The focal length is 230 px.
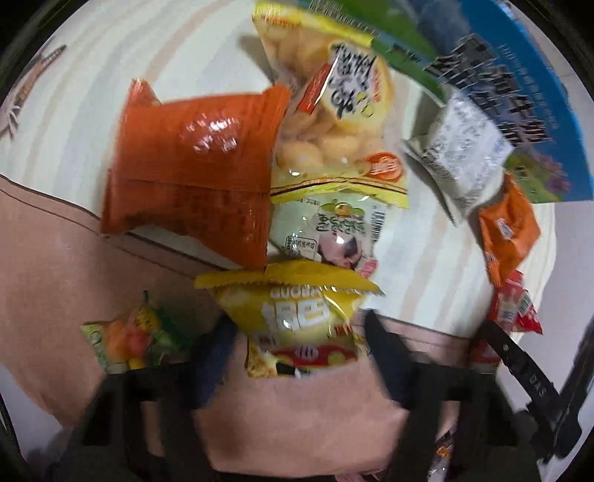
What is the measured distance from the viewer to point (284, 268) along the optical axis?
3.81 inches

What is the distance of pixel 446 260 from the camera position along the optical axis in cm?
15.5

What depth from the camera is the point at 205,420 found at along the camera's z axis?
130 millimetres

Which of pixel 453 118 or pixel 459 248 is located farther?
pixel 459 248

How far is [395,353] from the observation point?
79 millimetres

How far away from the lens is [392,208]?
5.57 inches

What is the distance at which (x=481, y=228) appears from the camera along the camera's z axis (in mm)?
157

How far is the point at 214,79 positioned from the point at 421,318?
22.5 centimetres

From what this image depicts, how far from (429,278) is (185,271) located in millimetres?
169

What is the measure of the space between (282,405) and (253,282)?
11.3 centimetres

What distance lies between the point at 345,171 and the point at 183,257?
0.098 metres

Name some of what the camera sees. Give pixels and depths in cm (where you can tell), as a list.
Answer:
- orange bag (193, 163)
- yellow puff bag (334, 122)
- fruit candy bag (126, 341)
- yellow snack pack (297, 315)
- pale nut pack (330, 234)
- white sachet (460, 156): 12.6 cm

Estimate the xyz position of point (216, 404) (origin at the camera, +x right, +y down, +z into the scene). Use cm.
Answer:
(-6.1, 11.2, 13.1)

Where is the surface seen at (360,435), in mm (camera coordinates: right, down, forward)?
(62, 187, 168)

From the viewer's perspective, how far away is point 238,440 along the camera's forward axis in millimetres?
138

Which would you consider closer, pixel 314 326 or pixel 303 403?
pixel 314 326

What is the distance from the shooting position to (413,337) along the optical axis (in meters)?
0.155
